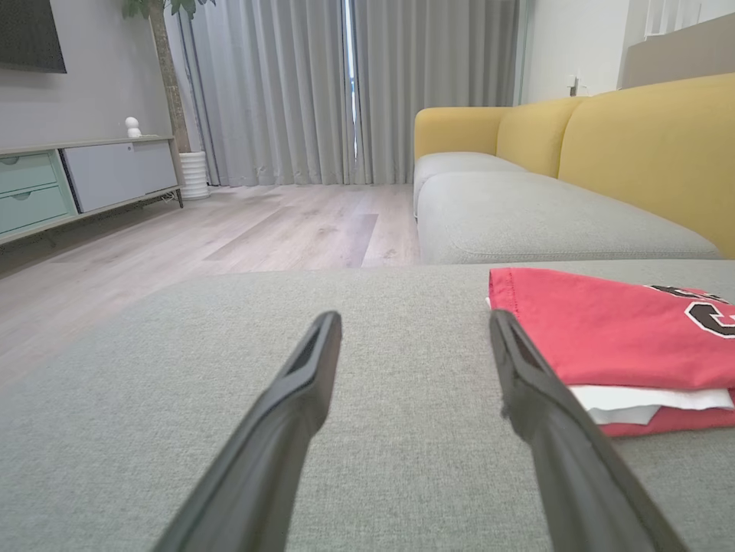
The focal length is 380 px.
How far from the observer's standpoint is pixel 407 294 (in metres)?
0.39

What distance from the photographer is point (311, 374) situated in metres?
0.08

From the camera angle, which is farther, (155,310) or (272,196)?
(272,196)

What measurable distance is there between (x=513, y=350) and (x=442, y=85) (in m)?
3.80

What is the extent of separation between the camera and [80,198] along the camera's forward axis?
6.643 feet

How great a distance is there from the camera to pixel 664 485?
0.563 ft

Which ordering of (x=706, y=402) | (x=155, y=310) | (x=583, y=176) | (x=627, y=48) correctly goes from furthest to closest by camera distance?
1. (x=627, y=48)
2. (x=583, y=176)
3. (x=155, y=310)
4. (x=706, y=402)

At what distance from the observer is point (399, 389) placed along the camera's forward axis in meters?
0.26

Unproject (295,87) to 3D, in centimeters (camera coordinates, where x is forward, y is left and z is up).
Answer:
(357.3, 65.1, 172.3)

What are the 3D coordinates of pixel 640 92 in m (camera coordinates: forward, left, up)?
(1.047, -0.829, 0.564)

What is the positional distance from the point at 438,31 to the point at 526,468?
382.6 centimetres

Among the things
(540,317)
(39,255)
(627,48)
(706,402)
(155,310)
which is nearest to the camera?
(706,402)

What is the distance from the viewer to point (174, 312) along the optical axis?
41.5cm

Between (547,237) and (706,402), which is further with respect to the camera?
(547,237)

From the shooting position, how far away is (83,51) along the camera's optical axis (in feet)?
8.08

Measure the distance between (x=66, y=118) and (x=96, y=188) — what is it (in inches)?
23.57

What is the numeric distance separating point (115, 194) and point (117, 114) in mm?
849

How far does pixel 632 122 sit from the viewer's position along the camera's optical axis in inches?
40.28

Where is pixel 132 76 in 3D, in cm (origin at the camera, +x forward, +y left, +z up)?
(288.4, 167.7, 143.4)

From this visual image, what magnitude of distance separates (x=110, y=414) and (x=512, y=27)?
3955 mm

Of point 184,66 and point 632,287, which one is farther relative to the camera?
point 184,66

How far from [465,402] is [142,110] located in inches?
137.70

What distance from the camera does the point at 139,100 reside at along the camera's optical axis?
9.698 ft
